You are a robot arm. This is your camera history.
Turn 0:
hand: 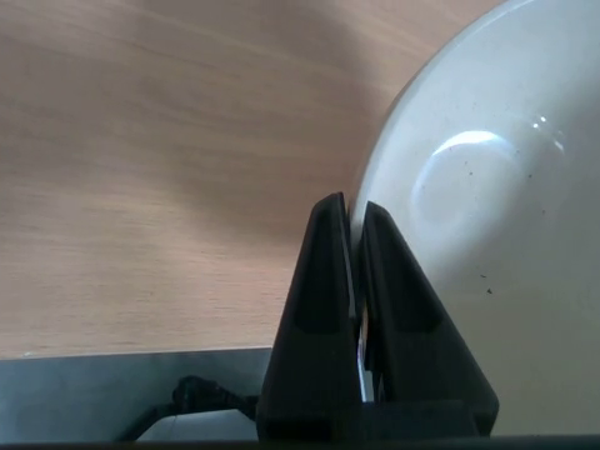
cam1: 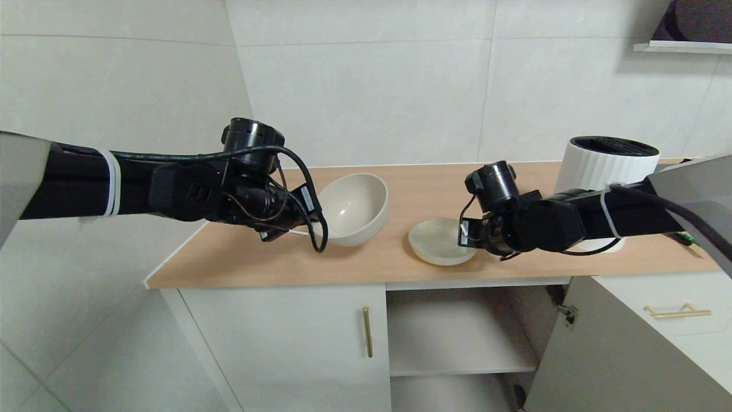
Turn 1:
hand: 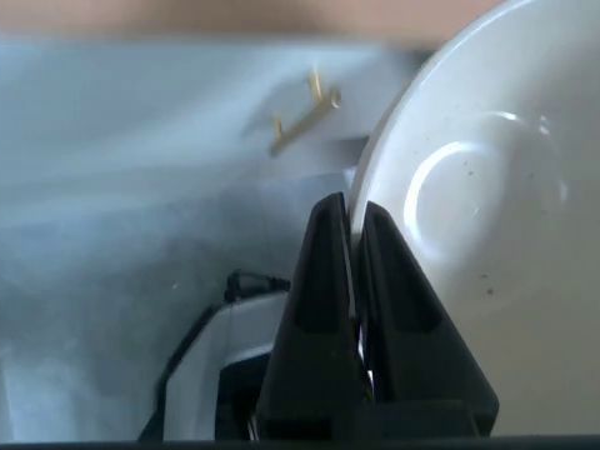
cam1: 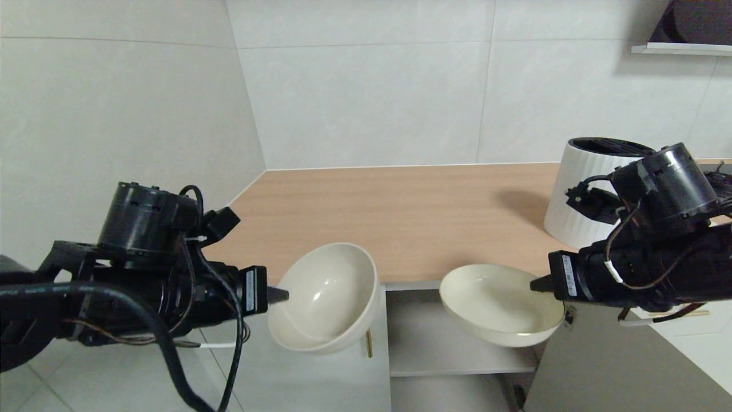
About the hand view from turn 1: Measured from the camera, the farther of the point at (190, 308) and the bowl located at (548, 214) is the point at (190, 308).
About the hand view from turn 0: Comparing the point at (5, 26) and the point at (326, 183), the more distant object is the point at (326, 183).
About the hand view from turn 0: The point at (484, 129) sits 15 centimeters from the camera.
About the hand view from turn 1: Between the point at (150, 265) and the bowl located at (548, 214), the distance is 82 centimeters.
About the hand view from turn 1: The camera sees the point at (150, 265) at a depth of 86 centimeters.
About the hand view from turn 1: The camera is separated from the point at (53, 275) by 79 centimeters.
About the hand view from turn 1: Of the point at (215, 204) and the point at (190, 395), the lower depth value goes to the point at (190, 395).
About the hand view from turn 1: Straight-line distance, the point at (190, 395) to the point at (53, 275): 37 centimeters.
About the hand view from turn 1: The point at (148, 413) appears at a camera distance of 87 centimeters.
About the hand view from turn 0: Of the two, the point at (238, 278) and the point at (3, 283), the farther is the point at (238, 278).
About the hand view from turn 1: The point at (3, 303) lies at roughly 76 centimeters from the camera.
